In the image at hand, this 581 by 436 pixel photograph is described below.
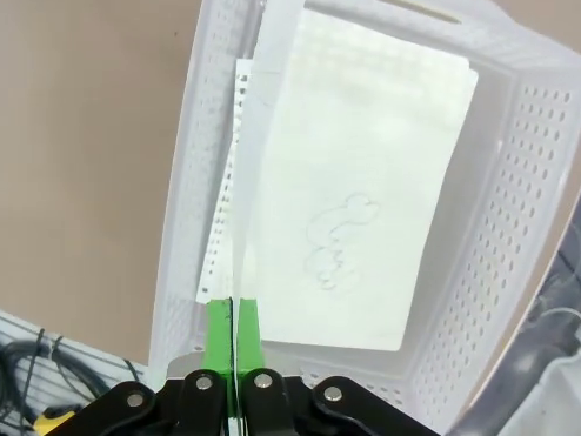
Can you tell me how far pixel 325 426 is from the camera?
9.6 cm

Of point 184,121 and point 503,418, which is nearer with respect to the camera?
point 184,121

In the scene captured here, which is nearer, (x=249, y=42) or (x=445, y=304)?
(x=249, y=42)

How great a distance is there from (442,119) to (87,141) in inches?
10.03

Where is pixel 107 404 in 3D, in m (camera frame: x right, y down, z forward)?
(-0.044, 0.045, 0.089)

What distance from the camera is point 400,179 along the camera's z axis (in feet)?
0.941

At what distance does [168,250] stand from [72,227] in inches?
5.47

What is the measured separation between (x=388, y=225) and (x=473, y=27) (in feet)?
0.483

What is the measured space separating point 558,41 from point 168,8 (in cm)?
27.7

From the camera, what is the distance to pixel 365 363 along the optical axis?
338mm

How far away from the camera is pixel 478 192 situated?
0.934ft

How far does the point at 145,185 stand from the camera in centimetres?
30.0

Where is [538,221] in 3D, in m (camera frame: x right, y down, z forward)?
(0.142, 0.001, 0.217)

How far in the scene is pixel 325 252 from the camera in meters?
0.306

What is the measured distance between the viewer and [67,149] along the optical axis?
29.4cm

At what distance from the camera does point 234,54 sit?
254 mm

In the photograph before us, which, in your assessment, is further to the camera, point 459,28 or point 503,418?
point 503,418

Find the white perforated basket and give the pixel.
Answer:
(536, 221)
